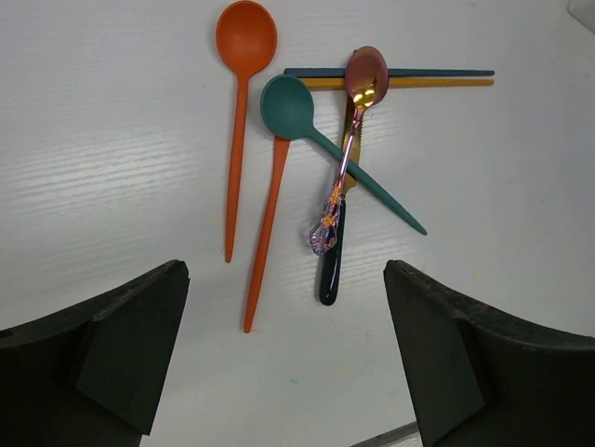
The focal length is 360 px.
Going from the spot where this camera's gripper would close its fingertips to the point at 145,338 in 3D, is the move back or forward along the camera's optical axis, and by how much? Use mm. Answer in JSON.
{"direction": "back", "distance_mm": 37}

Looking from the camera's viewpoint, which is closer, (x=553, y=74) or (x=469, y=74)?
(x=469, y=74)

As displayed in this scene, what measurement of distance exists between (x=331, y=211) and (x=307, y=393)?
0.486 ft

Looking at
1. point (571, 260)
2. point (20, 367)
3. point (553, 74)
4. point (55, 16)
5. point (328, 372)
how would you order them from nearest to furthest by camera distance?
point (20, 367)
point (55, 16)
point (328, 372)
point (553, 74)
point (571, 260)

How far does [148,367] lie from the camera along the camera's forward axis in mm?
114

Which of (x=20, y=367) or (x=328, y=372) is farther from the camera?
(x=328, y=372)

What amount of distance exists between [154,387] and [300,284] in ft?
0.559

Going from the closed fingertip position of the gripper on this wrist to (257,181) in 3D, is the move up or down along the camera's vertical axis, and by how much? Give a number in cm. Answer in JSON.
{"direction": "up", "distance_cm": 5.1}

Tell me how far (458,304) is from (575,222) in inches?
13.63

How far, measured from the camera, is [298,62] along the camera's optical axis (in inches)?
10.43

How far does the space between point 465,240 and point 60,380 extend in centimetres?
31.5

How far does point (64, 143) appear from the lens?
0.752ft

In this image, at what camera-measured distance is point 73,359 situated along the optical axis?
77 mm

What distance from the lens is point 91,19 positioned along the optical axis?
227 mm

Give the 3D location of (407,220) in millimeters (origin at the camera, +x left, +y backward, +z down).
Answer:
(-88, -299, -7)

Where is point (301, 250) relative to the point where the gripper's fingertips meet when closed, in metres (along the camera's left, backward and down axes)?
(-0.007, -0.130, 0.001)

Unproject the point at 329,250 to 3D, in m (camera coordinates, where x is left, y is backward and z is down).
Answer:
(-0.023, -0.280, 0.016)

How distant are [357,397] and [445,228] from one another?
0.162 metres

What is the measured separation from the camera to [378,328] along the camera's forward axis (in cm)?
30.5

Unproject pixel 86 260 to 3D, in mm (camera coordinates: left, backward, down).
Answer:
(141, -239, 21)

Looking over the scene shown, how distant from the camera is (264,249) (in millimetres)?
268

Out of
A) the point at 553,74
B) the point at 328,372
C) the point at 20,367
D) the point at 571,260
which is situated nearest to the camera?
the point at 20,367

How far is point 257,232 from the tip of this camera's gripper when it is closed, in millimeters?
123

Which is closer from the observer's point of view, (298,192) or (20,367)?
(20,367)

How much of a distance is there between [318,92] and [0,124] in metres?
0.206

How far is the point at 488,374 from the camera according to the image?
0.235 feet

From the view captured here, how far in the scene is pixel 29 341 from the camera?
7.1 centimetres
